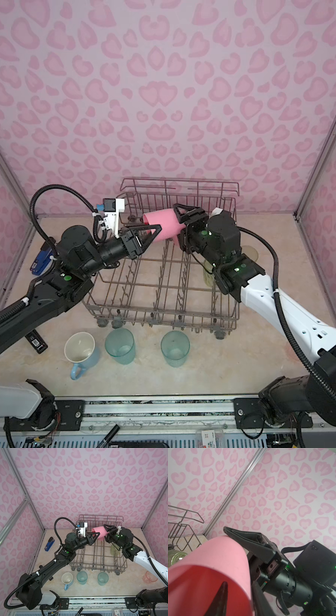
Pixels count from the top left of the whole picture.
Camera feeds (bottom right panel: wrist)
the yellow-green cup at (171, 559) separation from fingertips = 0.329 meters
